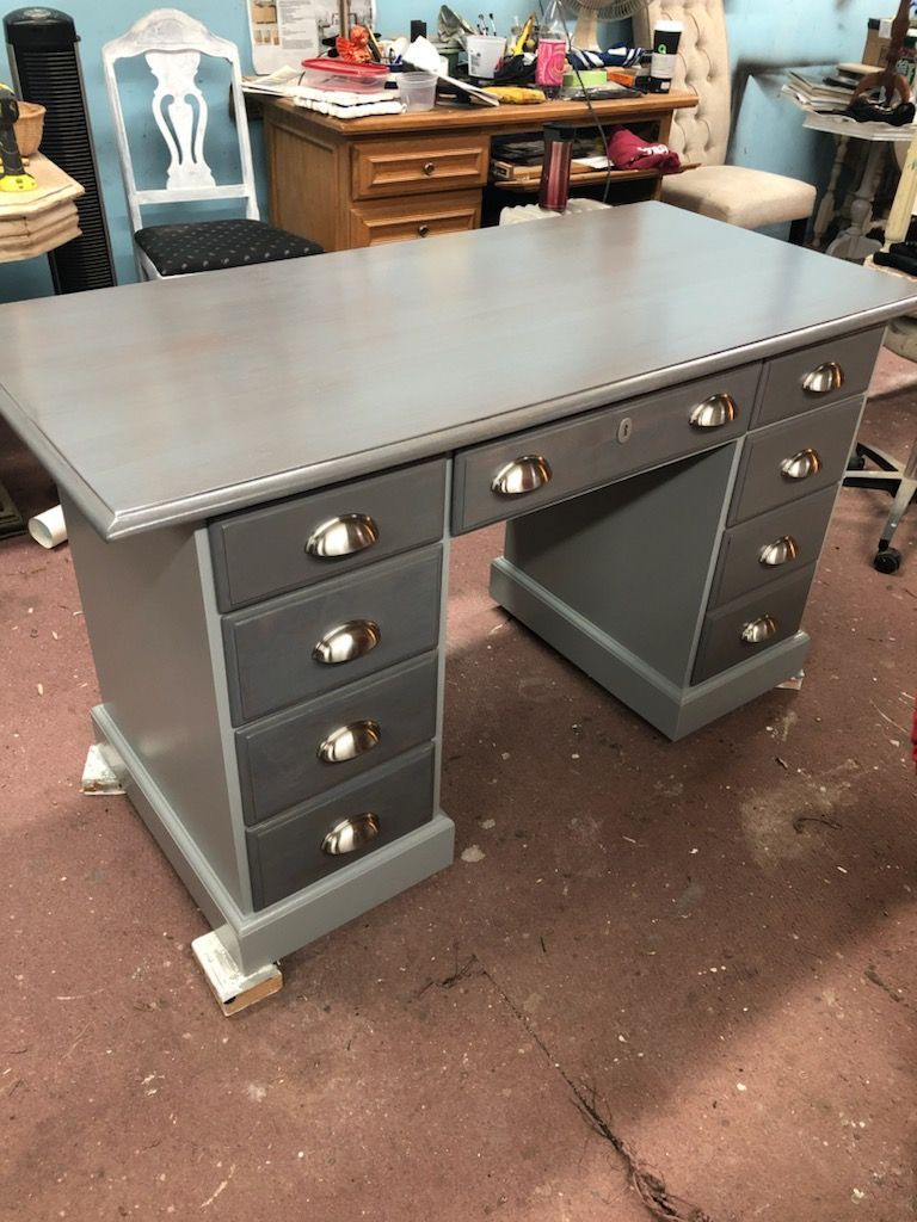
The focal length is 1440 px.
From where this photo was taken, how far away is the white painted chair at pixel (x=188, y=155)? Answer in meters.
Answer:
The white painted chair at pixel (x=188, y=155) lies at roughly 3.28 metres from the camera.
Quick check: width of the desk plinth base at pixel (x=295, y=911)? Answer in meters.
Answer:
The physical width of the desk plinth base at pixel (x=295, y=911) comes out to 0.37 metres.
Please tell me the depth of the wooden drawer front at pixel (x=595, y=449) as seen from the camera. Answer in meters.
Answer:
The wooden drawer front at pixel (x=595, y=449) sits 1.99 metres from the camera.
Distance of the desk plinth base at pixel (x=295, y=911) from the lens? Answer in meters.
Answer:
The estimated depth of the desk plinth base at pixel (x=295, y=911) from the camera is 2.05 metres.
